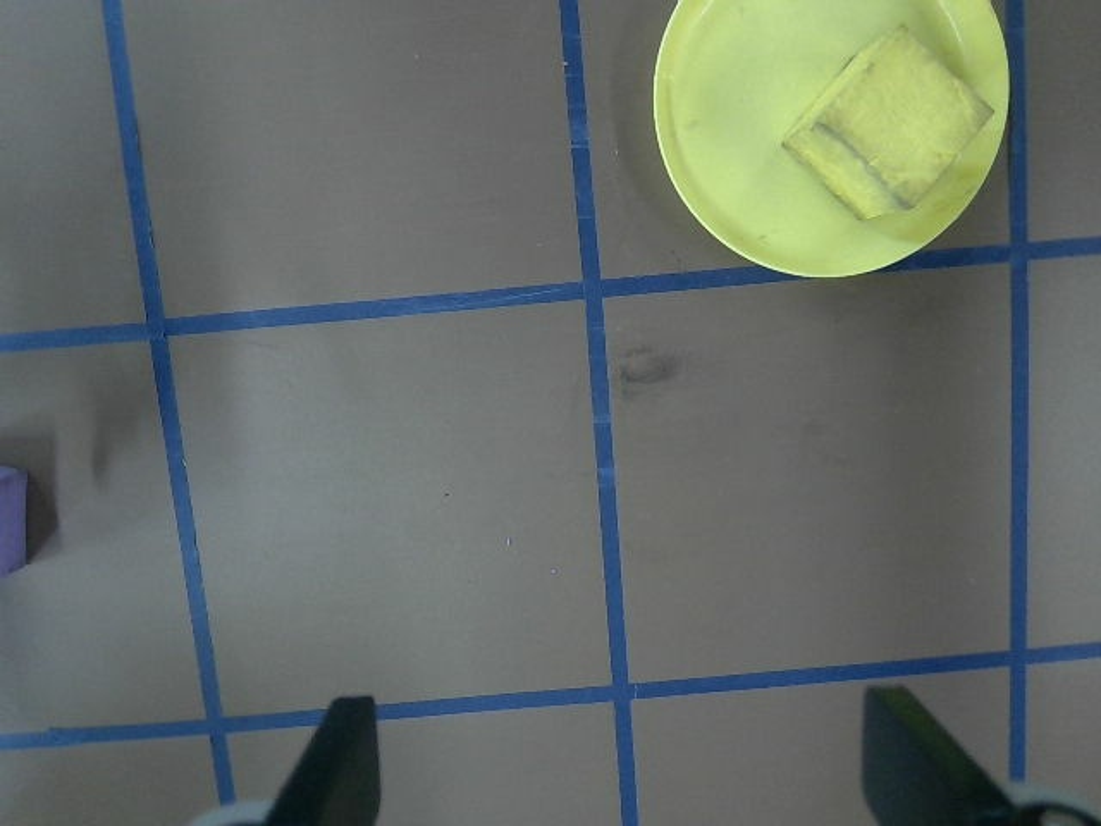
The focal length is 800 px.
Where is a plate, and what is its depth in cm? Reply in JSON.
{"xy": [740, 154], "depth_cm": 42.4}
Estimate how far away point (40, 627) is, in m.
0.463
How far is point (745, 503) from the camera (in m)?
0.456
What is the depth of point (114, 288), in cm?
43.5
